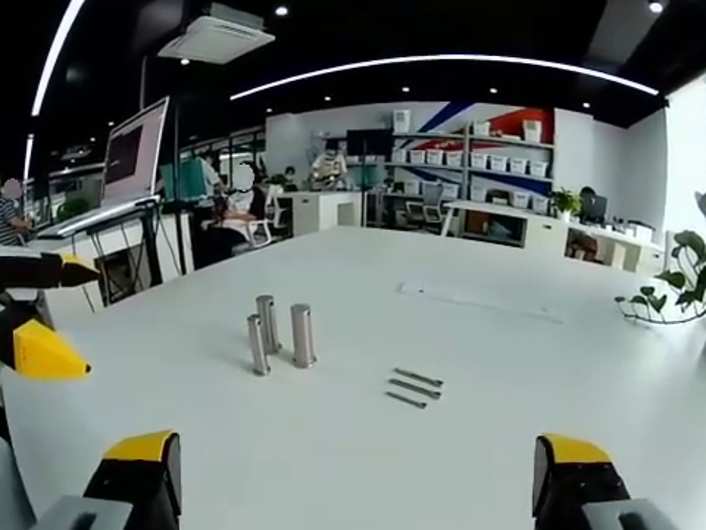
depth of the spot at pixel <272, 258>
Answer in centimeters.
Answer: 74.5 cm
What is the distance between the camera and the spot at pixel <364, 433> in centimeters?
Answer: 21.9 cm
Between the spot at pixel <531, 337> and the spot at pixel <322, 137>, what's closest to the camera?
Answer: the spot at pixel <531, 337>
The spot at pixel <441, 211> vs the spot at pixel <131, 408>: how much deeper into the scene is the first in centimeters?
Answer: 448.6 cm
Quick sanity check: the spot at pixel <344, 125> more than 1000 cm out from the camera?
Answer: no
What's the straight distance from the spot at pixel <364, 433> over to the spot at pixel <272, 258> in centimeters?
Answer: 58.5 cm
